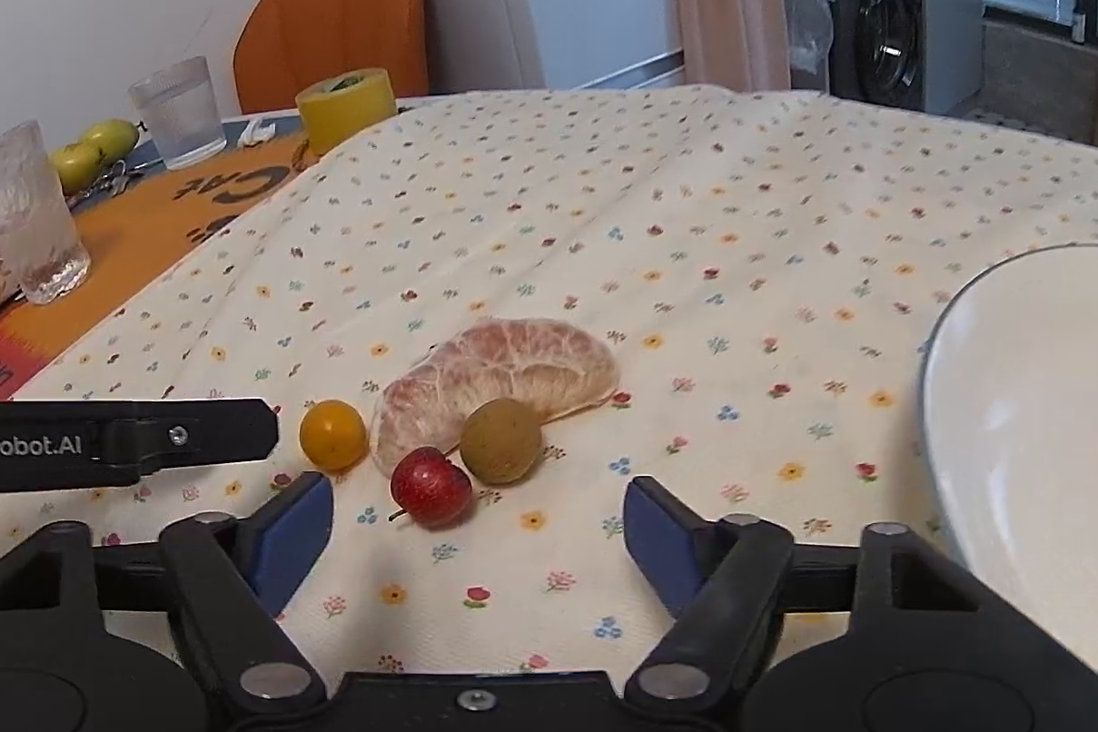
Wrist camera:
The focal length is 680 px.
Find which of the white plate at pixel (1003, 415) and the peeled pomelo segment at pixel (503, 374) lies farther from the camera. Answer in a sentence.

Given the white plate at pixel (1003, 415) and the peeled pomelo segment at pixel (503, 374), the farther one from the lens is the peeled pomelo segment.

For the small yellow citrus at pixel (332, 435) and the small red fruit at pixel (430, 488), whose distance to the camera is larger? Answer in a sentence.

Between the small yellow citrus at pixel (332, 435) and the small red fruit at pixel (430, 488), the more distant from the lens is the small yellow citrus.

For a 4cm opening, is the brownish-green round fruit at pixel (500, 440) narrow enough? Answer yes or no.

yes

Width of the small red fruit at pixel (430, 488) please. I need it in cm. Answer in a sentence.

The span of the small red fruit at pixel (430, 488) from edge to edge is 2.6cm.

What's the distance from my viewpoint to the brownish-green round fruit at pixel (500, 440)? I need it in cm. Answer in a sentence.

From the lens, the brownish-green round fruit at pixel (500, 440) is about 20.5cm away.

